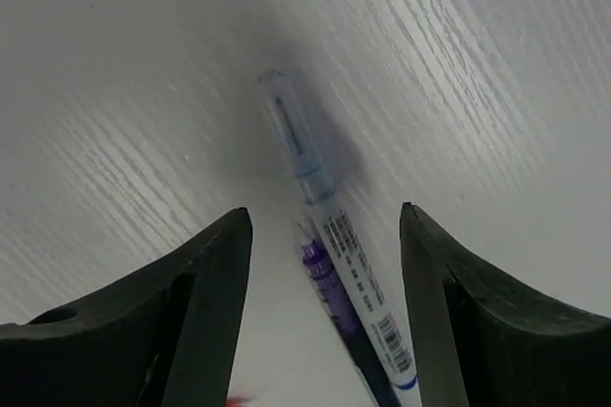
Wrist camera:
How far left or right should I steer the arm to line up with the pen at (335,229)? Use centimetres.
Right: 0.3 centimetres.
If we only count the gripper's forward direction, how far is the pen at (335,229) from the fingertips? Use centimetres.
0.9 centimetres.
